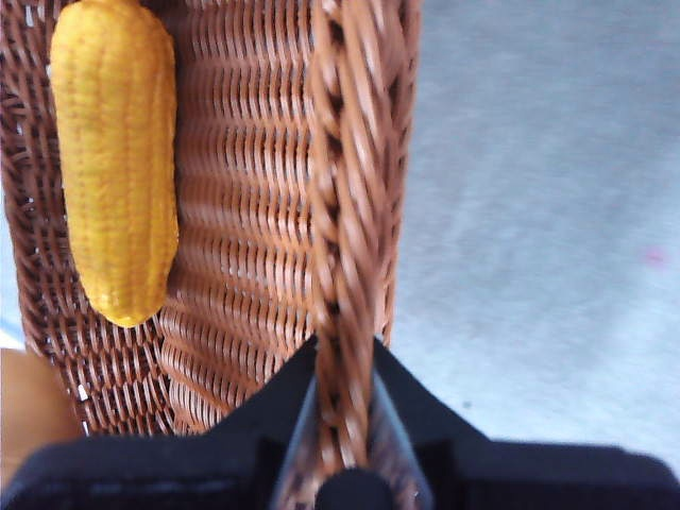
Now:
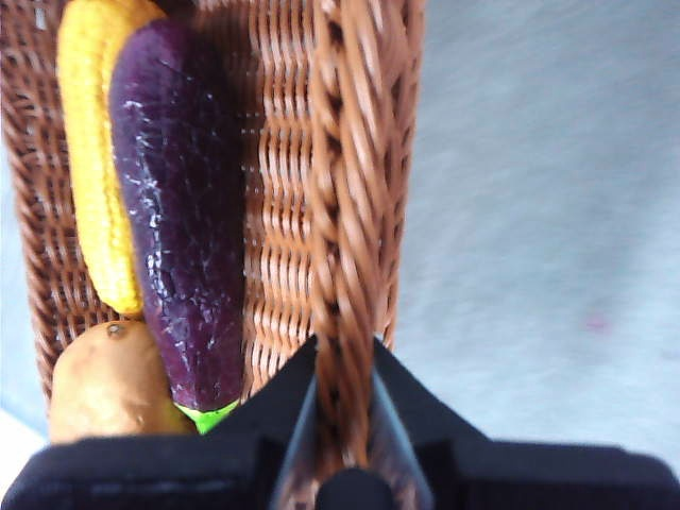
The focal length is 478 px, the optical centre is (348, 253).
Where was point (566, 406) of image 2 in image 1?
[614, 344]
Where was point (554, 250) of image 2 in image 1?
[629, 178]
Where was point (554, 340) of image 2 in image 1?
[612, 276]
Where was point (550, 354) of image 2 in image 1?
[606, 290]
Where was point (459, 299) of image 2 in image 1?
[513, 226]
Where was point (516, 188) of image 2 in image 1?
[599, 104]
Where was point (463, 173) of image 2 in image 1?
[538, 83]
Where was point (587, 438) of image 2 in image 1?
[630, 377]
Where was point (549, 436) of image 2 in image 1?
[590, 373]
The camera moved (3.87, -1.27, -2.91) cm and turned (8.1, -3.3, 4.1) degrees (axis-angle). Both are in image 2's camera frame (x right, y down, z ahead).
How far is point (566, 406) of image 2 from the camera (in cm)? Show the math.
Same point in image 1: (614, 344)
Lens distortion: small
With the camera's turn undone = (614, 344) rotated by (-8.1, 3.3, -4.1) degrees = (671, 399)
Disparity in x = 671 - 566 = 105 px
Pixels from centre = 671 - 348 = 323 px
Depth = (focal length * move right - pixels from centre * move ahead) / disparity = (478 * 3.87 - 323 * (-2.91)) / 105 = (1849.86 - (-939.93)) / 105 = 2789.79 / 105 = 26.6 cm
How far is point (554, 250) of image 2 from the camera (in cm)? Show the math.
Same point in image 1: (629, 178)
Lens distortion: small
With the camera's turn undone = (629, 178) rotated by (-8.1, 3.3, -4.1) degrees = (659, 223)
Disparity in x = 659 - 554 = 105 px
Pixels from centre = 659 - 348 = 311 px
Depth = (focal length * move right - pixels from centre * move ahead) / disparity = (478 * 3.87 - 311 * (-2.91)) / 105 = (1849.86 - (-905.01)) / 105 = 2754.87 / 105 = 26.2 cm
